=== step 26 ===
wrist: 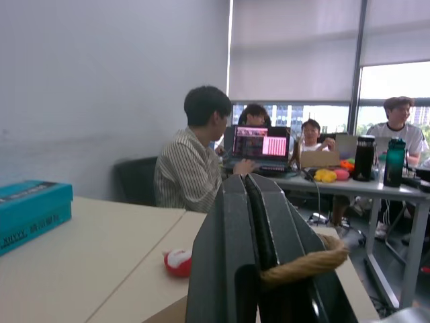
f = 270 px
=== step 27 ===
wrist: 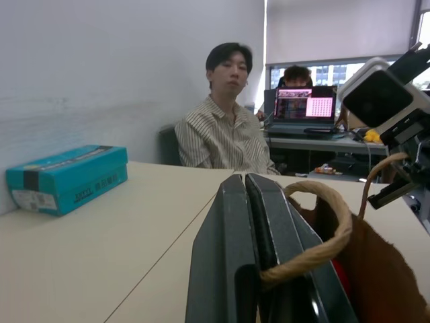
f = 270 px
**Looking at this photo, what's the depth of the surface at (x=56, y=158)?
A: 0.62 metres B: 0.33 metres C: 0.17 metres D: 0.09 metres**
A: 0.62 metres

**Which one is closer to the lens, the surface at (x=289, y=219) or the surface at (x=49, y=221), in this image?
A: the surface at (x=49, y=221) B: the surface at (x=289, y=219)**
B: the surface at (x=289, y=219)

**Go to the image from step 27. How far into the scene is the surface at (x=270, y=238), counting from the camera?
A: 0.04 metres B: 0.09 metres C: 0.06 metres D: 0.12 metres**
C: 0.06 metres

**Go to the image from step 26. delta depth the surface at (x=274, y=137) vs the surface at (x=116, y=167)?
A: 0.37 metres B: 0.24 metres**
A: 0.37 metres

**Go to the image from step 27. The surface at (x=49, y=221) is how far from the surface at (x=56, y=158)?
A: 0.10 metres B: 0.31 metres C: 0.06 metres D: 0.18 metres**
D: 0.18 metres

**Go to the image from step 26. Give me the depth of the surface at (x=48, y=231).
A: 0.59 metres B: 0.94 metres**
A: 0.59 metres

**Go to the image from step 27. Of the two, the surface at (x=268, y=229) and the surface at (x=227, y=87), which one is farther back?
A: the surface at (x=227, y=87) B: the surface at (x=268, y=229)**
A: the surface at (x=227, y=87)

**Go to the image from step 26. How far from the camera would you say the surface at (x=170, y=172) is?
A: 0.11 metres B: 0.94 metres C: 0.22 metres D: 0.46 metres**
B: 0.94 metres

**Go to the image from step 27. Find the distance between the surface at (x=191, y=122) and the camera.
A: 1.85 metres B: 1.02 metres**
B: 1.02 metres

